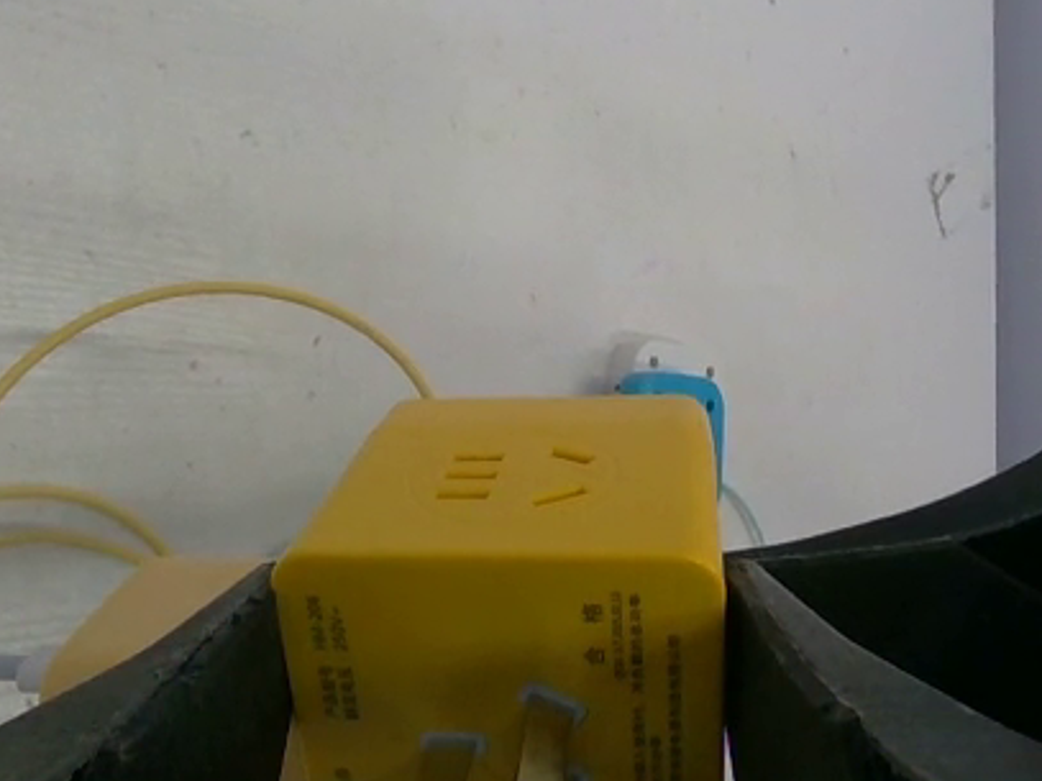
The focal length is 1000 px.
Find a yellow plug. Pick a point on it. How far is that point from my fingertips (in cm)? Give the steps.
Where the fingertips would meet: at (514, 577), depth ~ 14.8 cm
Yellow plug: at (497, 595), depth ~ 12.6 cm
Ahead = object depth - fingertip depth = 12.6 - 14.8 = -2.2 cm
Right of the fingertips ~ -0.1 cm
Down from the fingertips ~ -0.1 cm
Distance = sqrt(ahead**2 + right**2 + down**2) = sqrt((-2.2)**2 + (-0.1)**2 + (-0.1)**2) = 2.2 cm
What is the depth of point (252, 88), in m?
0.323
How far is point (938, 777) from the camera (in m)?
0.073
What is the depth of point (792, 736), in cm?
10.4
